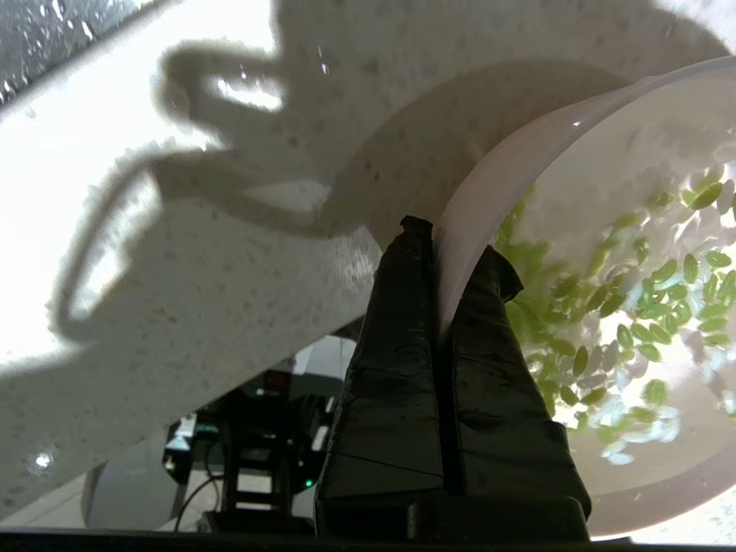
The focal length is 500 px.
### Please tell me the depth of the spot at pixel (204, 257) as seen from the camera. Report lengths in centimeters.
14.4

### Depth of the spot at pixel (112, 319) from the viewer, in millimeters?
147

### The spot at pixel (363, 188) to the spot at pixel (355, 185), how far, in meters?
0.003

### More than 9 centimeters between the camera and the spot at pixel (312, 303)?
yes

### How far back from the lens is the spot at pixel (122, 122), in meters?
0.122

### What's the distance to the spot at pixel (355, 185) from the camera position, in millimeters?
144

